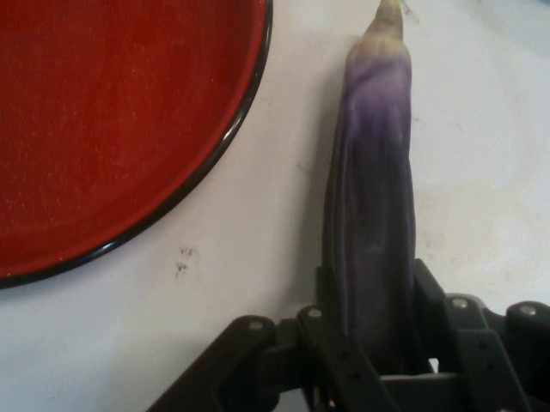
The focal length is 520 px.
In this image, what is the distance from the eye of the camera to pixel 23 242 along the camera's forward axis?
0.22 metres

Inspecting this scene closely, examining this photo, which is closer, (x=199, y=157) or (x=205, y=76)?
(x=199, y=157)

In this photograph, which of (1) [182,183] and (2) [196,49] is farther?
(2) [196,49]

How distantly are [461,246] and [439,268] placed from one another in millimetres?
13

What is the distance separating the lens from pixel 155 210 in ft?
0.66

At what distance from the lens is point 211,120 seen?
0.22 m

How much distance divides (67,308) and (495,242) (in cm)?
18.3

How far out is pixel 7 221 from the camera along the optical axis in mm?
222

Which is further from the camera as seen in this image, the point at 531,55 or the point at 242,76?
the point at 531,55

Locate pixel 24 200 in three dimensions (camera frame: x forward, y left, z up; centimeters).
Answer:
(22.5, 10.8, 0.2)

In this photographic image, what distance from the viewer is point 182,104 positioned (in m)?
0.24

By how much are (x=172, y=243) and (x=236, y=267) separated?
3.0 centimetres

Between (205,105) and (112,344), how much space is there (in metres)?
0.11

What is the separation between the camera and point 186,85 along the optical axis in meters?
0.24

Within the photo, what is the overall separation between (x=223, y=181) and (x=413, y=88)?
0.10 metres

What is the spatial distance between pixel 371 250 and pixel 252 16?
0.361 ft

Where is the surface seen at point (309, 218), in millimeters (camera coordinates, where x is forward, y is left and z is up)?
(226, -15, -6)

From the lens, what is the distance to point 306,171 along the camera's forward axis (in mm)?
232

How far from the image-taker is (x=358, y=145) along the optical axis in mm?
175

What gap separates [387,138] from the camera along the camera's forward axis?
0.17m

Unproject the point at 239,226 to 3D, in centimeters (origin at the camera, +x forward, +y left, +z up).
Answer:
(22.7, 1.6, -0.9)
